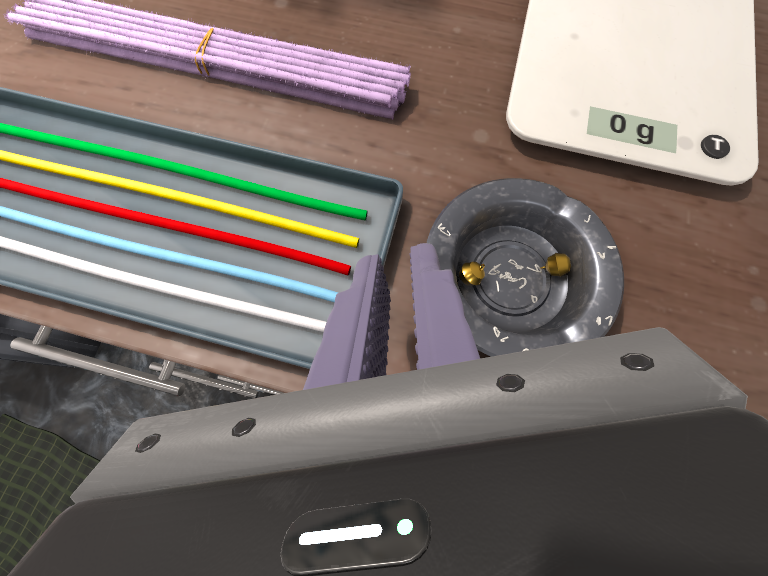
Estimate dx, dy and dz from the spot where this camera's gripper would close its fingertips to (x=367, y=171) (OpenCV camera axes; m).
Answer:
(-0.019, -0.075, 0.085)

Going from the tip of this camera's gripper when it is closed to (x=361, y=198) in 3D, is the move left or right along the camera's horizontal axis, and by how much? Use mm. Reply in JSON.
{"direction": "left", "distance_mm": 23}

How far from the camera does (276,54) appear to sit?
10.90 inches

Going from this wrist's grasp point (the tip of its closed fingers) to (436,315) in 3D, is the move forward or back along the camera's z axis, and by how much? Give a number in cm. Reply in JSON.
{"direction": "back", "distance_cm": 7.1}

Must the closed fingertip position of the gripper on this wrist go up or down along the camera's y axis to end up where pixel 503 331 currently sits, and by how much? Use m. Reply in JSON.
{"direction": "down", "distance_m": 0.032}

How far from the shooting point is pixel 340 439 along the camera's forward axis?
6.4cm

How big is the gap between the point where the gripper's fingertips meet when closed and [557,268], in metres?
0.110

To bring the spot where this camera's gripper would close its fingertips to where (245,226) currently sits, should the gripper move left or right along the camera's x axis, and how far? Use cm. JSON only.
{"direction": "left", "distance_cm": 10.0}

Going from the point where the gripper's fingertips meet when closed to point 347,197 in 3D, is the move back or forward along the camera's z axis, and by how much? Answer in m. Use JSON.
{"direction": "forward", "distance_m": 0.076}

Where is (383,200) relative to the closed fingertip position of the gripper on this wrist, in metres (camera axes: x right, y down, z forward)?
(-0.008, -0.052, 0.075)

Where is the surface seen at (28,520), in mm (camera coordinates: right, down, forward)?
(-842, 551, 902)

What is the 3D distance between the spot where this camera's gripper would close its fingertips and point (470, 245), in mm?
86

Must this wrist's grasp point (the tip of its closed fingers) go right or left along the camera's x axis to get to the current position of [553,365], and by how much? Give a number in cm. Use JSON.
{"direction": "right", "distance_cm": 2.2}

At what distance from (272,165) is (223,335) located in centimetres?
12.1

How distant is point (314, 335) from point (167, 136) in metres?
0.177

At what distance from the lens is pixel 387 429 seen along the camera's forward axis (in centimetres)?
6.4

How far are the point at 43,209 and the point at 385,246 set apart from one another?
23.3 cm

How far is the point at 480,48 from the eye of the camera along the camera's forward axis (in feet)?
0.998

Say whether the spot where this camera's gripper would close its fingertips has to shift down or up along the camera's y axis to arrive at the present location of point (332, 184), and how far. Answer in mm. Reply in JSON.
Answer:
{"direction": "up", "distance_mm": 64}

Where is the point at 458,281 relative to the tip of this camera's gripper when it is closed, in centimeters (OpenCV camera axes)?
(4.0, 0.3, 5.9)
